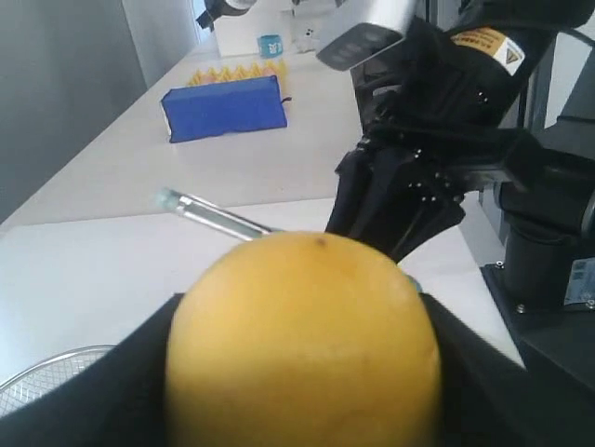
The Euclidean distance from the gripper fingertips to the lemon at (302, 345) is four centimetres.
